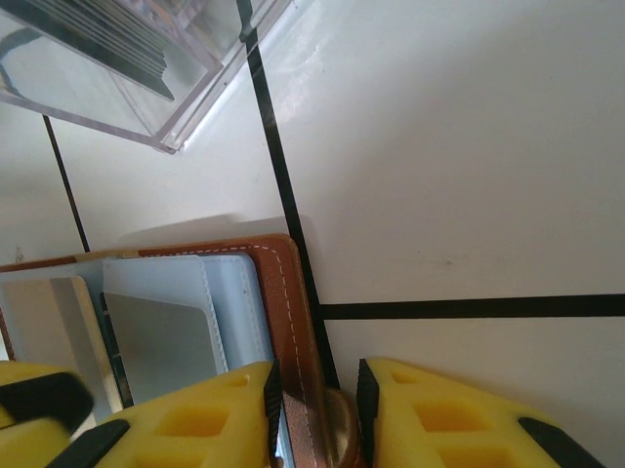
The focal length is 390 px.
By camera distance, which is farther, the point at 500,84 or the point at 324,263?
the point at 324,263

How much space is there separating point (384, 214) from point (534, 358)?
0.130 feet

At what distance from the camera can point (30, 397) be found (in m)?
0.114

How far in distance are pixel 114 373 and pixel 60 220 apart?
0.224ft

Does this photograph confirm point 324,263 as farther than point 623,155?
Yes

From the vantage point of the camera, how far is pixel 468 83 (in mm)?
67

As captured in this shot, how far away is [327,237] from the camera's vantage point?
0.295 ft

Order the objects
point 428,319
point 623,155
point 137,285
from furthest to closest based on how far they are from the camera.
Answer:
1. point 137,285
2. point 428,319
3. point 623,155

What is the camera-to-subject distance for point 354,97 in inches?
3.10

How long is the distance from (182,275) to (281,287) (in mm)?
29

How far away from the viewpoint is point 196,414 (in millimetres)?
70

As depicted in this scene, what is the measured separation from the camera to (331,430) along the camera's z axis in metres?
0.095

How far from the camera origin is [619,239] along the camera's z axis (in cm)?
6.1

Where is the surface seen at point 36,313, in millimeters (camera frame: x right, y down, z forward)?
(-104, 28, 144)

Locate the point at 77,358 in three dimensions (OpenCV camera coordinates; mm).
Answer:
(-84, 43, 137)

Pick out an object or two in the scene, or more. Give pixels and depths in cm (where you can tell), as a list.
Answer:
- open brown card holder (283, 292): 9.1 cm
- clear plastic box (117, 88)
- grey card (161, 341): 11.3 cm

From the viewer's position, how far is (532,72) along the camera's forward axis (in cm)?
6.2

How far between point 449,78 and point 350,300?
51 millimetres
